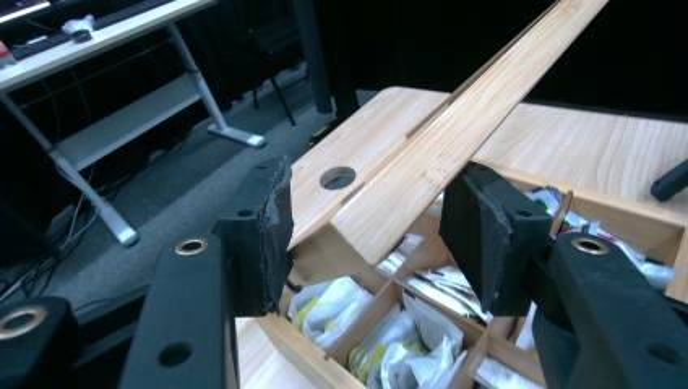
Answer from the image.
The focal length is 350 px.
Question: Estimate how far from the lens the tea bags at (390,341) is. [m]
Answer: Approximately 0.237 metres

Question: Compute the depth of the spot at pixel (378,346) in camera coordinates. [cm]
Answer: Approximately 23.4 centimetres

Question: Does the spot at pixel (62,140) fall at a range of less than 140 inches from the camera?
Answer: Yes

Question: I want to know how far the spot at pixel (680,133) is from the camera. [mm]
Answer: Approximately 395 millimetres

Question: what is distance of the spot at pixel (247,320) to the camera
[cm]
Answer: Approximately 33.6 centimetres

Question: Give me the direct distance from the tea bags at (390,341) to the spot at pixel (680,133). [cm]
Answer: Approximately 41.9 centimetres

